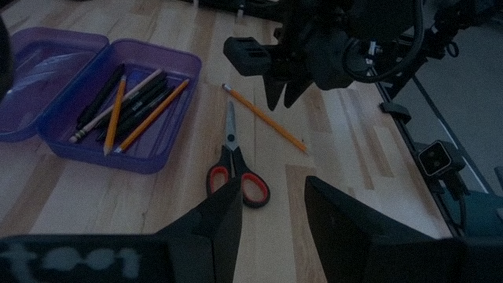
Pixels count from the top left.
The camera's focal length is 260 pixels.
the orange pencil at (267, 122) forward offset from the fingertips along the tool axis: 292 mm
